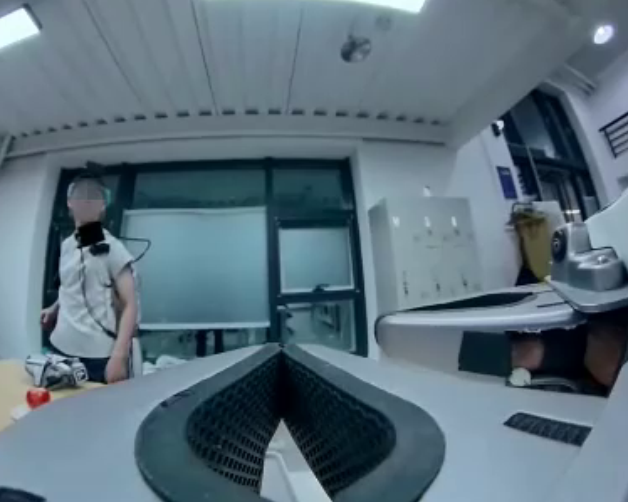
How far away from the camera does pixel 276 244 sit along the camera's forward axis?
2.58 meters

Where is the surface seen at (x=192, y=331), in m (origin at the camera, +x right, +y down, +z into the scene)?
(-1.187, 0.834, 2.321)

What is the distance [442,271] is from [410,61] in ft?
5.83

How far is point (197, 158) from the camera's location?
8.237 feet

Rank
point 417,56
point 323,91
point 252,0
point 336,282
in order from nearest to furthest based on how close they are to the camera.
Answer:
point 252,0 → point 417,56 → point 323,91 → point 336,282

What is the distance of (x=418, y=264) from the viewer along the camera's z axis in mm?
2034

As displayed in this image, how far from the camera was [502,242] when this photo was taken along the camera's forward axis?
9.253 ft

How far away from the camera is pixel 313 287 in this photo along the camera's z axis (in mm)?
2623

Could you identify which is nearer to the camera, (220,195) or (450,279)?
(450,279)

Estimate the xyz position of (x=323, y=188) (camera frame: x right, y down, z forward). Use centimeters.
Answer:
(11.3, -70.1, 282.3)

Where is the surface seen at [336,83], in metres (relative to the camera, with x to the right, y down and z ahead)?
(0.242, -1.492, 1.995)

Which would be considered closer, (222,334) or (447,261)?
(447,261)

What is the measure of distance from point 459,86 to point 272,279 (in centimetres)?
269.1

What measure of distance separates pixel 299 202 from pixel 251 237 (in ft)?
2.17

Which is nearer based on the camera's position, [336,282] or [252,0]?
[252,0]

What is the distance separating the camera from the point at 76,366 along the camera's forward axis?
2.265ft

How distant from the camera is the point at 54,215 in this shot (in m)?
2.02

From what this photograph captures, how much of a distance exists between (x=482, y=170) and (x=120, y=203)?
4377 millimetres

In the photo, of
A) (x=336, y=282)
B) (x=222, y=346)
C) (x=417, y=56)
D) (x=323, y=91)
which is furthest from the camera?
(x=336, y=282)

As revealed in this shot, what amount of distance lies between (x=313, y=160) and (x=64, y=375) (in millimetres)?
2825

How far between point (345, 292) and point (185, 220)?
1841 mm

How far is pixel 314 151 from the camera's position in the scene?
2.67 metres

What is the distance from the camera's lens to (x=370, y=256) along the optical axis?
2517 mm
